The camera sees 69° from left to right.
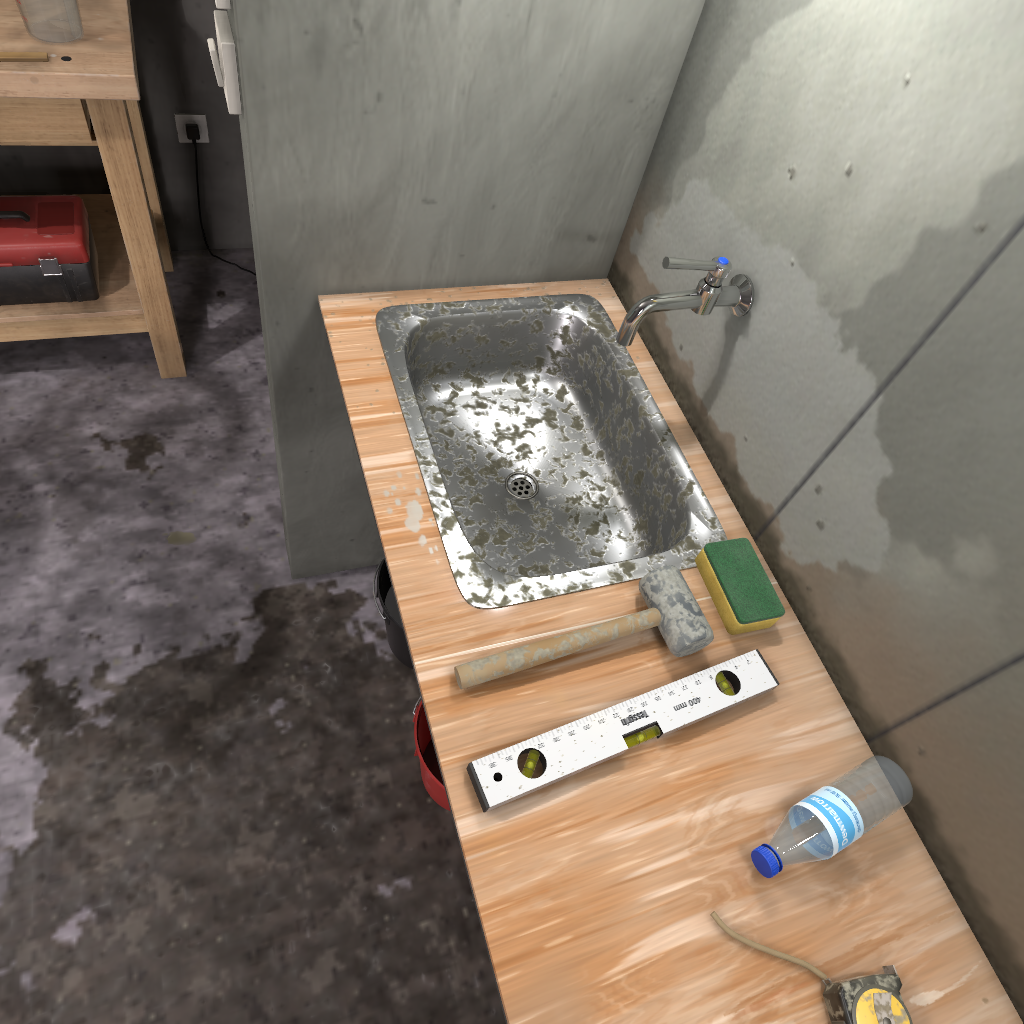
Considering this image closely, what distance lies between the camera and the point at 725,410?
1.088 m

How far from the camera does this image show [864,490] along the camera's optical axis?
865 millimetres

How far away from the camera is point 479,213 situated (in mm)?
1154

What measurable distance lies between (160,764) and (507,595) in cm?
107.4

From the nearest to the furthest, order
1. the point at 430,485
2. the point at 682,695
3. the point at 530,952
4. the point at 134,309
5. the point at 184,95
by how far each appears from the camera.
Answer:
1. the point at 530,952
2. the point at 682,695
3. the point at 430,485
4. the point at 134,309
5. the point at 184,95

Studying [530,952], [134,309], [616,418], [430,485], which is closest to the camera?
[530,952]

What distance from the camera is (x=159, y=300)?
1.950 meters

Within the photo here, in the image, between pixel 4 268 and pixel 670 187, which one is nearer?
pixel 670 187

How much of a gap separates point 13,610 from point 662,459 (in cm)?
151.9

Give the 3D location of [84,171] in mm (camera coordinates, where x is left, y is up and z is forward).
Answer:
(1250, 996, 2184)

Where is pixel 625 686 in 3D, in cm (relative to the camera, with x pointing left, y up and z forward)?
(-13.8, -21.2, 90.5)

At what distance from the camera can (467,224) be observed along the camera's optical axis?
1164 millimetres

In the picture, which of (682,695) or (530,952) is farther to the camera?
(682,695)

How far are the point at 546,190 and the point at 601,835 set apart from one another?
3.013 ft

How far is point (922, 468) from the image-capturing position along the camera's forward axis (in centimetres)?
78.7

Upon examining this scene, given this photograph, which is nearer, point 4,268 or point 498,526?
point 498,526

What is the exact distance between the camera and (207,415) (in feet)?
6.971

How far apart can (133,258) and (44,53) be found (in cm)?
47.3

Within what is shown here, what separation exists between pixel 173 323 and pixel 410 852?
148.4 cm

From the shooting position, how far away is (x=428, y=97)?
0.981 m

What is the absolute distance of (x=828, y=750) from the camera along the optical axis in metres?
0.909

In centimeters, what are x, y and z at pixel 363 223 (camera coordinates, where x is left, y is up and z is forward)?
(22.0, 42.7, 110.6)

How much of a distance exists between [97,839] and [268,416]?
1155 mm
